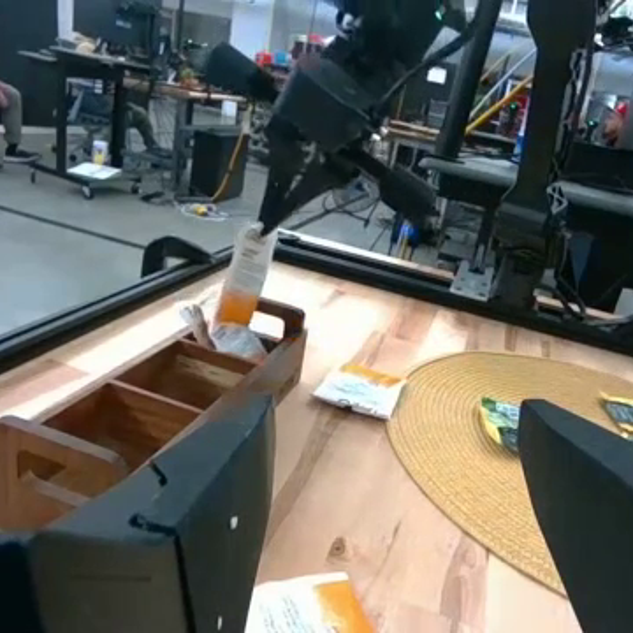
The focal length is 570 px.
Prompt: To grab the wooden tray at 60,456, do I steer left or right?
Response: Left!

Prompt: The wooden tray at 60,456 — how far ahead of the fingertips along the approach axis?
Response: Estimated 0.151 m.

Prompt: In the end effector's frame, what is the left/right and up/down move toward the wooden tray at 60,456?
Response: Go 0.160 m left and 0.108 m down.

